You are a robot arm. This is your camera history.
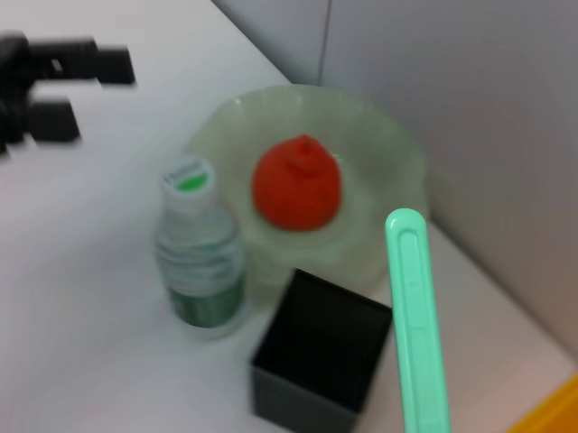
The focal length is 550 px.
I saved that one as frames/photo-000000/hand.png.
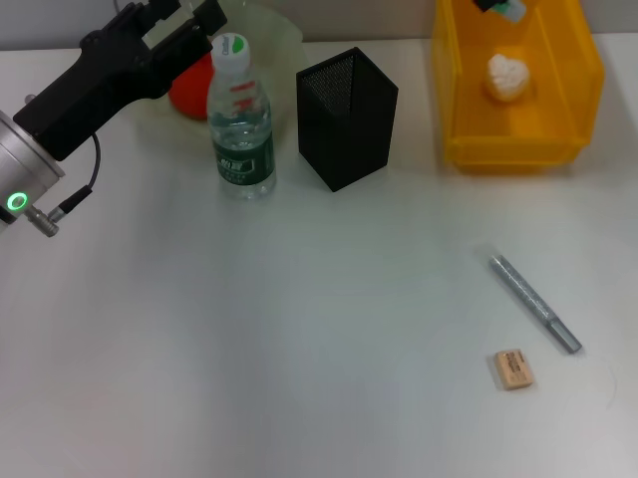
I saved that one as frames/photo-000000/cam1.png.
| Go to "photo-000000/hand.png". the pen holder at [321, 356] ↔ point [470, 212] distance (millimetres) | 232 |
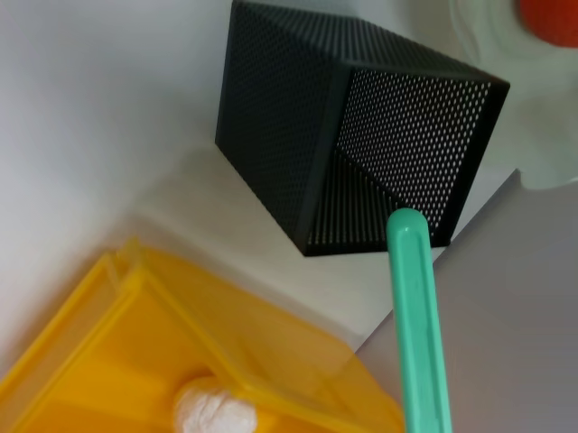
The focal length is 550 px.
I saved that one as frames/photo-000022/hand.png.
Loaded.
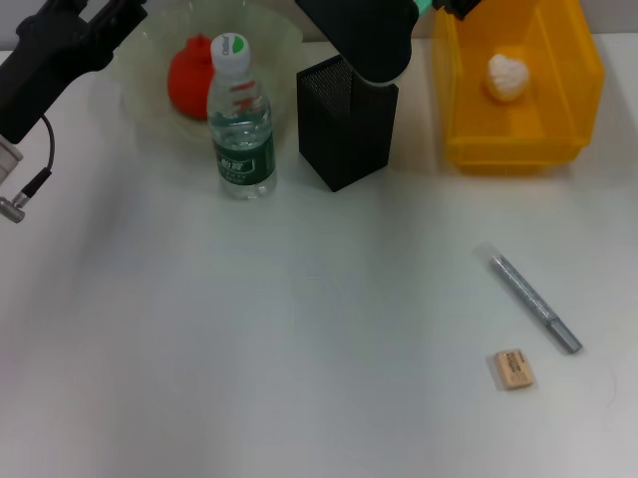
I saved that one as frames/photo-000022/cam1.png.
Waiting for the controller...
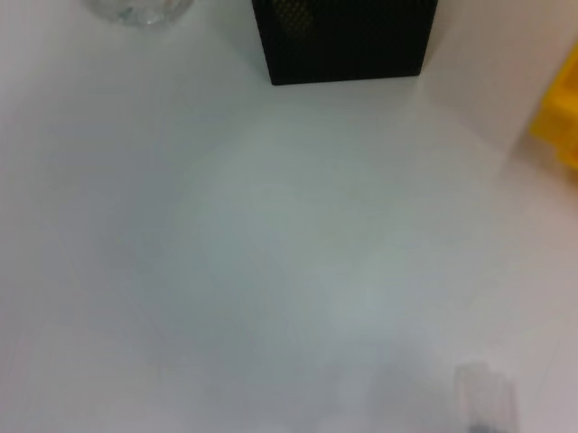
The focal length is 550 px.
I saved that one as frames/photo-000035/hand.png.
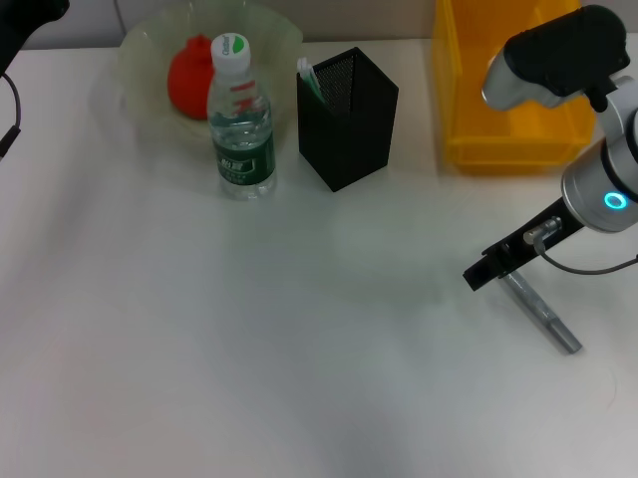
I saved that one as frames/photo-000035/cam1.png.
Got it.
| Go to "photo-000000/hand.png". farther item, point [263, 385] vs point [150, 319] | point [150, 319] |
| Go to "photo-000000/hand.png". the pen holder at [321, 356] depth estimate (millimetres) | 331 |
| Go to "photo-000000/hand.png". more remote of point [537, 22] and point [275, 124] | point [275, 124] |
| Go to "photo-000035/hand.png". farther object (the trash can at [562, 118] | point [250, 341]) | point [250, 341] |
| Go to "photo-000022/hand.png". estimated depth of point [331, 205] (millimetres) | 237 |
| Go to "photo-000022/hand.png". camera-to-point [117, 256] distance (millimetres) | 251 |
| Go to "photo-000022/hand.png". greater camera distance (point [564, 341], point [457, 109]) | point [564, 341] |
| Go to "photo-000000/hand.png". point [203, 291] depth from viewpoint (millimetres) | 367 |
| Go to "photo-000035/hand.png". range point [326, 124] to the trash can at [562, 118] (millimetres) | 102 |
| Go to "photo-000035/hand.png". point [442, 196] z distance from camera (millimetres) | 241 |
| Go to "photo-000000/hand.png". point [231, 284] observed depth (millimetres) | 372 |
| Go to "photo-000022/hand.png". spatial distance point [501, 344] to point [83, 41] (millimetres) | 301 |
